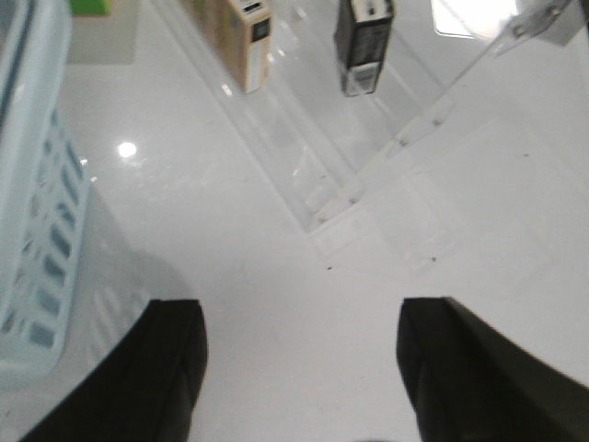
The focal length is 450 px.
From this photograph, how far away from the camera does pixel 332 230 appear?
0.376 meters

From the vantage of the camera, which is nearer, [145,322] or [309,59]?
[145,322]

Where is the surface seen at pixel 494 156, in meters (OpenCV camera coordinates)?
(0.188, -0.050, 0.422)

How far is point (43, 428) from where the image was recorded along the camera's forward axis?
0.071m

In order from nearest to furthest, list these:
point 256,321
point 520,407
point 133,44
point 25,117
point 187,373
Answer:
point 520,407 < point 187,373 < point 25,117 < point 256,321 < point 133,44

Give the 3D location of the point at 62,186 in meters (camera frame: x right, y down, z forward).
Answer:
(-0.144, -0.015, 0.287)

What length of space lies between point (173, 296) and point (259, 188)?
11.2 centimetres

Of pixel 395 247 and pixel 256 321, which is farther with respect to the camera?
pixel 395 247

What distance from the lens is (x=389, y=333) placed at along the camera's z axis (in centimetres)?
34.8

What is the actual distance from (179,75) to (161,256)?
17.5cm

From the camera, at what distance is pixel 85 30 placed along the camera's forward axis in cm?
42.9

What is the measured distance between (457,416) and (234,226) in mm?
305

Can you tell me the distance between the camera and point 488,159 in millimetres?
419

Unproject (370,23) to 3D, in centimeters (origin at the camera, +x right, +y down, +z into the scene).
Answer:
(4.7, -11.1, 27.1)

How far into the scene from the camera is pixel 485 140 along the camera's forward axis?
0.427 m

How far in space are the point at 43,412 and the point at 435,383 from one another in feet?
1.019

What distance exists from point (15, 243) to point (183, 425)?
12.3 cm

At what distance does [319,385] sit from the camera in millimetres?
329

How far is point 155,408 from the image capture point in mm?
75

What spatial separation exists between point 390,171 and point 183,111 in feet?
0.632

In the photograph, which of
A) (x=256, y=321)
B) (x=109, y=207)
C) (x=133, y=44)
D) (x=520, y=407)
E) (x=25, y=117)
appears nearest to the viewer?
(x=520, y=407)

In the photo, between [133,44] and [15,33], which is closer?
[15,33]

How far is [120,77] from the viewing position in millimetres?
414
